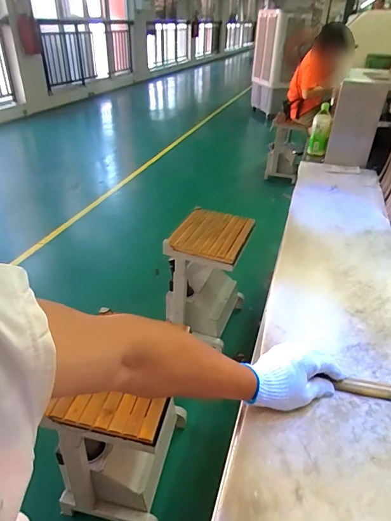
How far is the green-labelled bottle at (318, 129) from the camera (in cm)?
171.6
